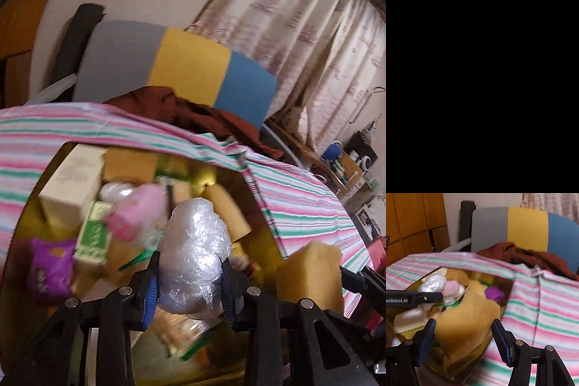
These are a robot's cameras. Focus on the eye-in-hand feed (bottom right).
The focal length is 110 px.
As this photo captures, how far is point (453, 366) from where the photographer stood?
0.161m

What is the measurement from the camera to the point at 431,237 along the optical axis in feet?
3.683

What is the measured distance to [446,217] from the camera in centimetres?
125.5

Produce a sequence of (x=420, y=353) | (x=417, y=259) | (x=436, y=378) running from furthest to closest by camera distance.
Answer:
(x=417, y=259)
(x=436, y=378)
(x=420, y=353)

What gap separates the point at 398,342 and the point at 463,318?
8.17 inches

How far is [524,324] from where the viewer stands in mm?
237

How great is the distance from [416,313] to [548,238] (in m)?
1.048

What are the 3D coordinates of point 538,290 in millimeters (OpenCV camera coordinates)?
(186, 4, 331)

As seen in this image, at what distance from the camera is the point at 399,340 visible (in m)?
0.173

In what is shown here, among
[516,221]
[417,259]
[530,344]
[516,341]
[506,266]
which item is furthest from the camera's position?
[516,221]

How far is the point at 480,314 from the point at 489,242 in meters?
1.006

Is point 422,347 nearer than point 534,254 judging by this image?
Yes

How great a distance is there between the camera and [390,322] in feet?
0.702

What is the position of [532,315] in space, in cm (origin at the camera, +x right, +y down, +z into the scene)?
(13.0, 6.5, 25.7)

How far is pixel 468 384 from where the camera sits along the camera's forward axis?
0.135 meters

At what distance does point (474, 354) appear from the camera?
0.600 feet

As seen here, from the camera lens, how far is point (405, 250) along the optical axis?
84.4 cm

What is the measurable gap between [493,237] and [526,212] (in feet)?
1.342

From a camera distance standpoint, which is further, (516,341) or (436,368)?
(436,368)

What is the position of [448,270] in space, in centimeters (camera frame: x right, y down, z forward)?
(-10.5, -5.9, 33.2)

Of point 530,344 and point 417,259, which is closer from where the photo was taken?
point 530,344

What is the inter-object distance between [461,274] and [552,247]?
35.08 inches

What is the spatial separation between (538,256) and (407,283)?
676 millimetres
